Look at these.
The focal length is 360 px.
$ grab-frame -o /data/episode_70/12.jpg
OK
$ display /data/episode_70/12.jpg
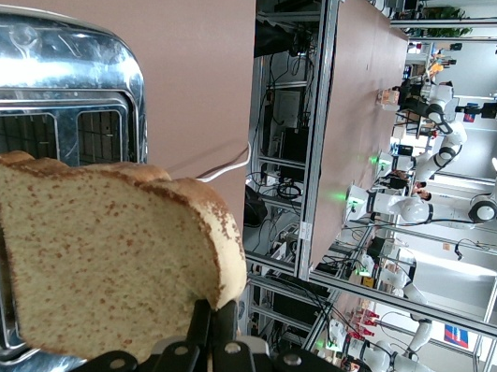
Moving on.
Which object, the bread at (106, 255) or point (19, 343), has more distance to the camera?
point (19, 343)

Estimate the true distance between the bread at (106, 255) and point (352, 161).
approx. 74.3 in

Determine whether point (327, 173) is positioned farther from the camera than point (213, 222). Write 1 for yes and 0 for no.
1

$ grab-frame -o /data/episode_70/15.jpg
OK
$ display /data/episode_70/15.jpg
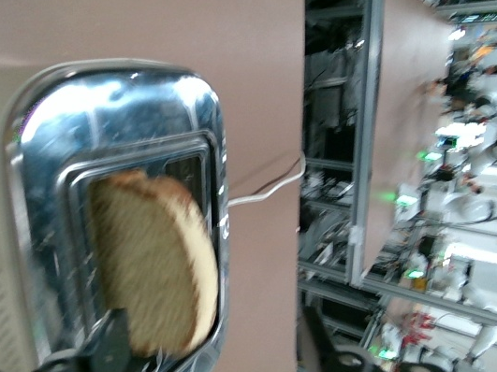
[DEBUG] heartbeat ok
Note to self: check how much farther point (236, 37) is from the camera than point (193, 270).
approx. 14.6 in

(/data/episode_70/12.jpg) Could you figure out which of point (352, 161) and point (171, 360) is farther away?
point (352, 161)

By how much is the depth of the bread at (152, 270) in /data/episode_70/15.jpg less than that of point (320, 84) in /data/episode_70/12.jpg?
44.4 in

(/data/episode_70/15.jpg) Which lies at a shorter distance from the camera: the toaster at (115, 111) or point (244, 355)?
the toaster at (115, 111)

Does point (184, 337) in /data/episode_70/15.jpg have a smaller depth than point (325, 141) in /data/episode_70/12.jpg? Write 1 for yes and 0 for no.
1

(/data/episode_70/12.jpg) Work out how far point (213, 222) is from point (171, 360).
approx. 2.1 in

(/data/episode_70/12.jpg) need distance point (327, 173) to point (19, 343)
approx. 54.5 in

